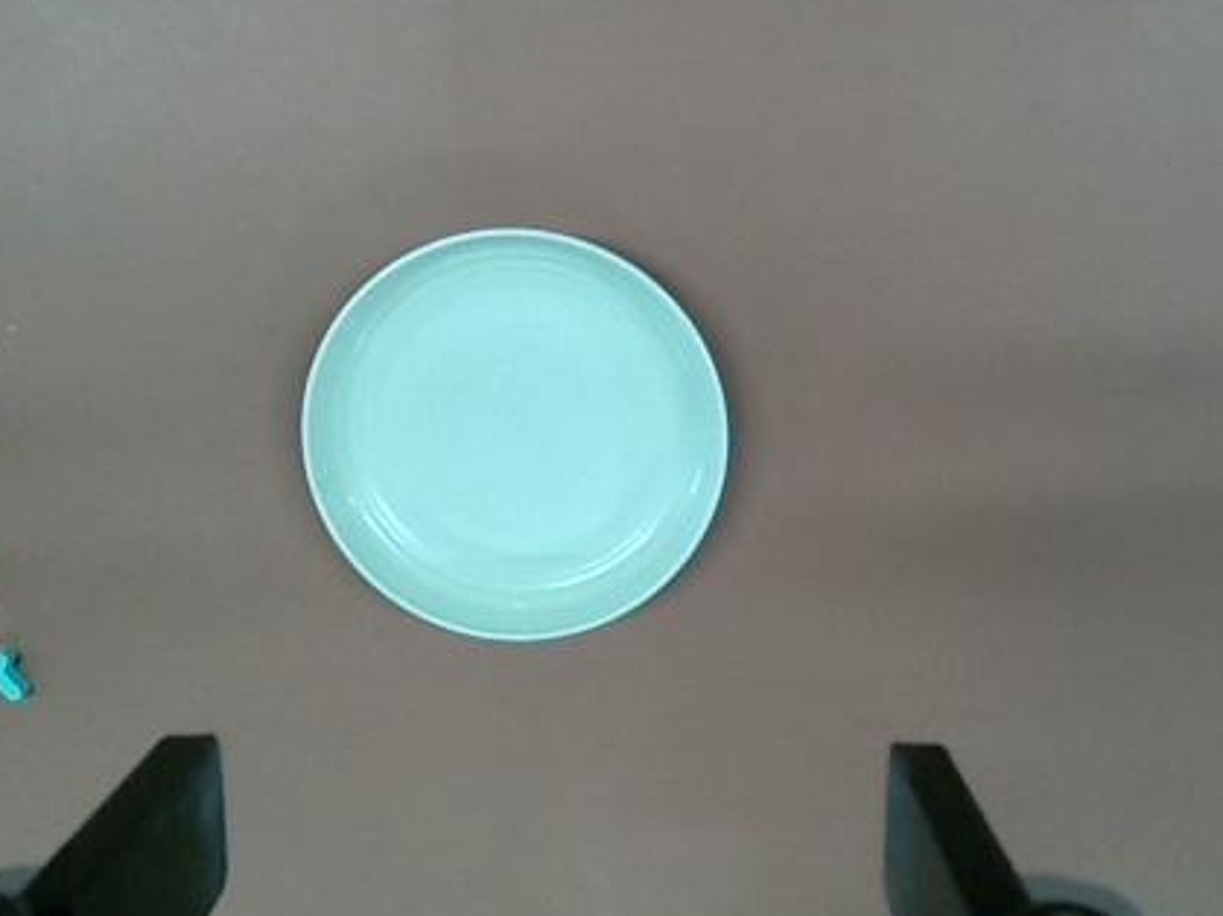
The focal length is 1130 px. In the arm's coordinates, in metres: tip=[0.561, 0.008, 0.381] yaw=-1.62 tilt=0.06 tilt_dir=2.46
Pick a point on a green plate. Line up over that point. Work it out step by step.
Green plate: pixel (515, 433)
Going straight down, the gripper lands at: (638, 353)
Error right in the image ≈ -0.061 m
Error up in the image ≈ -0.040 m
Image right, in the arm's axes = (cos(yaw), sin(yaw)) = (cos(-1.62), sin(-1.62)) = (-0.049, -0.999)
Image up, in the arm's axes = (-sin(yaw), cos(yaw)) = (0.999, -0.049)
Move = error right × image right + error up × image up = -0.061 × (-0.049, -0.999) + (-0.040) × (0.999, -0.049) = (-0.037, 0.063) m
Goal = tip + move = (0.561, 0.008) + (-0.037, 0.063) = (0.524, 0.071) m
Length of the move = √((-0.037)² + 0.063²) = 0.073 m
Already lined up (within 0.02 m)? 0.073 ≥ 0.02, so no
